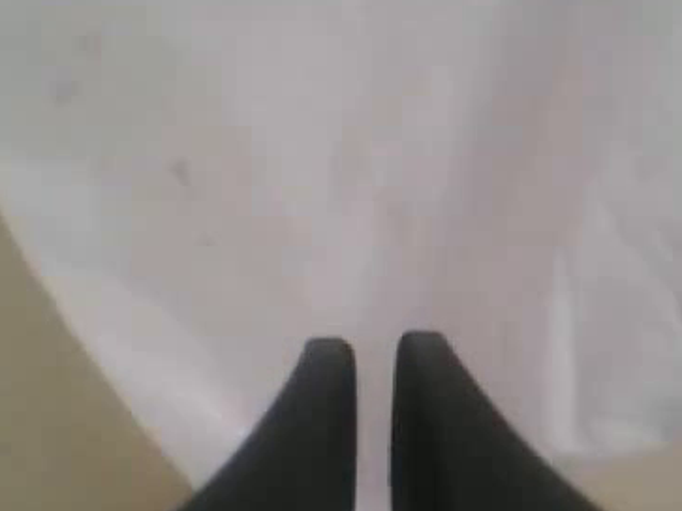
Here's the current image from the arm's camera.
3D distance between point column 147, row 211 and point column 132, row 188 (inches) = 0.2
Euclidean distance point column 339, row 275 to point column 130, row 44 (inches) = 2.3
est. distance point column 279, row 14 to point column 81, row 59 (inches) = 1.5
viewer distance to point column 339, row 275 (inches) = 7.2
